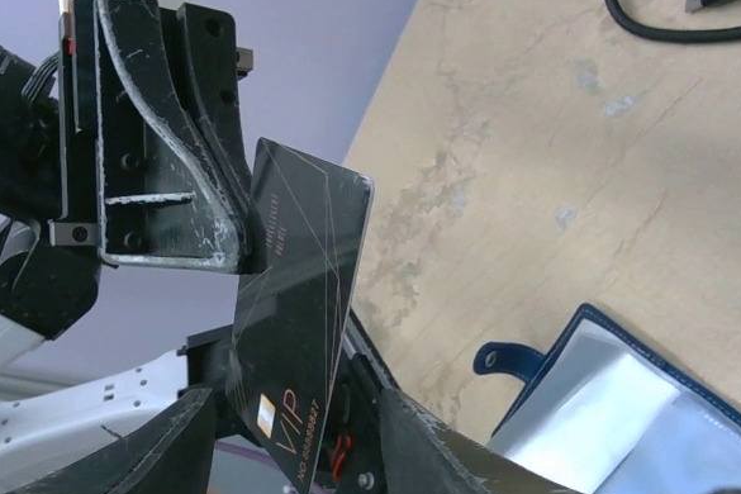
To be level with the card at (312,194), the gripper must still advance 30 millimeters.
